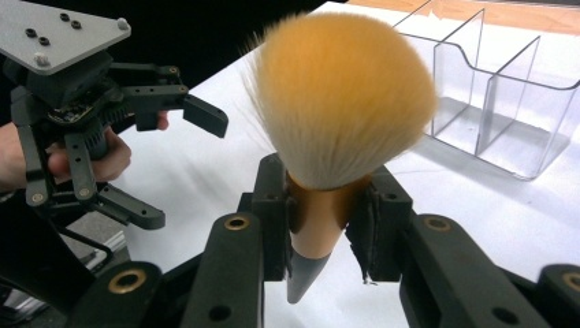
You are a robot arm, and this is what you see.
[request] What is the depth value of pixel x=513, y=222, in cm?
[reply] 21.1
[request] At what distance from the camera does pixel x=495, y=241 appear, in cm?
[reply] 20.7
[request] Can you estimate how far pixel x=82, y=82 is from pixel x=90, y=243, in cm?
[reply] 124.7
[request] How much depth separates pixel x=465, y=123 from pixel x=171, y=200, in cm?
[reply] 10.4
[request] Checking: how far is pixel x=90, y=243 from my camera right now, in cm?
[reply] 117.4
[request] What is the depth value of pixel x=82, y=82, in cm?
[reply] 18.3
[request] What is the distance between the camera and pixel x=138, y=228, in cm?
[reply] 32.7
